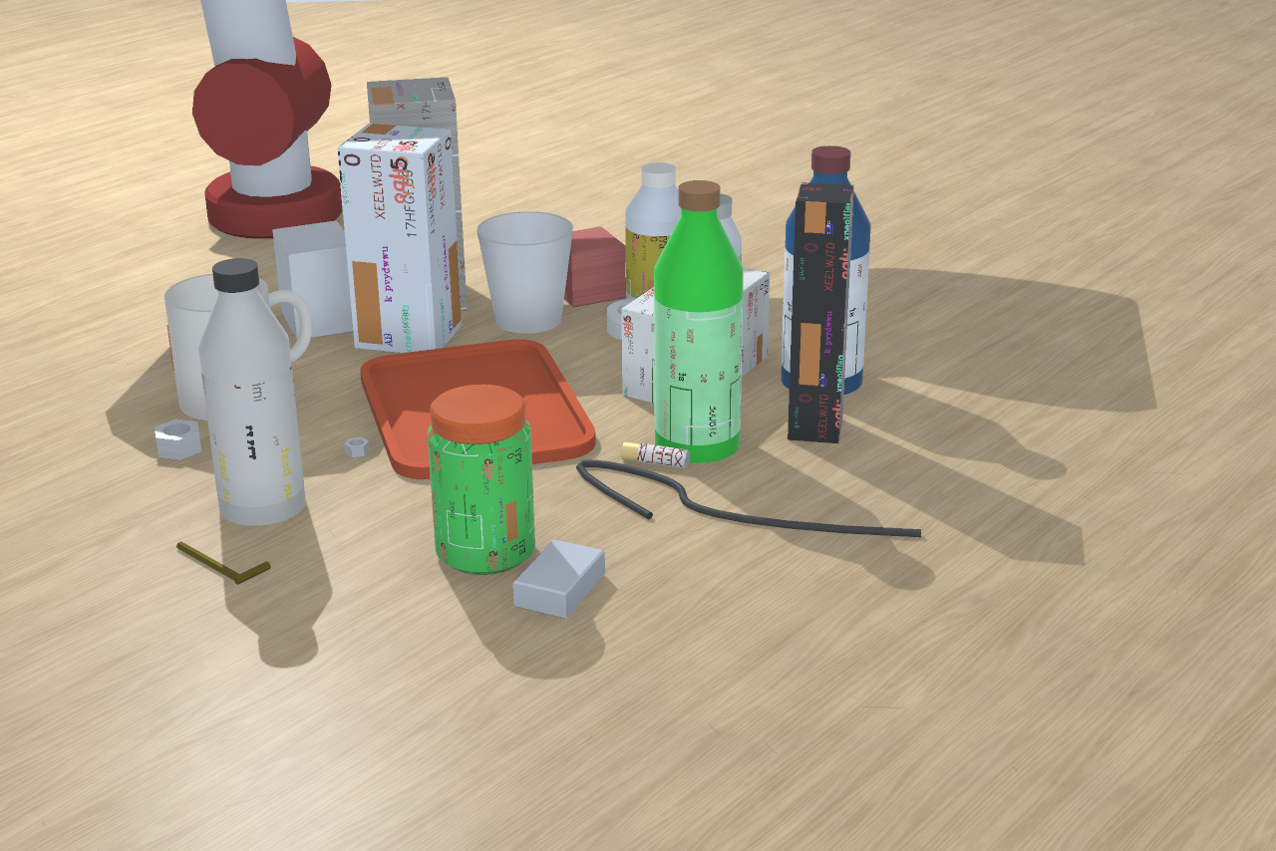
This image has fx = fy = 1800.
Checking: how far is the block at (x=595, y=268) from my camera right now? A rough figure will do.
160cm.

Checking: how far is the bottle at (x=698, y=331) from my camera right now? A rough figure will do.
129cm.

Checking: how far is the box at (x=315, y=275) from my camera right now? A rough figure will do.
153cm.

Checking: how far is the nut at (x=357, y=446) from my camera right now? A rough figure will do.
135cm.

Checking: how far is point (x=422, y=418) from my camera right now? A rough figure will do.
141cm.

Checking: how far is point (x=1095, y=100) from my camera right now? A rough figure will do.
216cm.

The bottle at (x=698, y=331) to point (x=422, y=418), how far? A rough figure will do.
25cm.

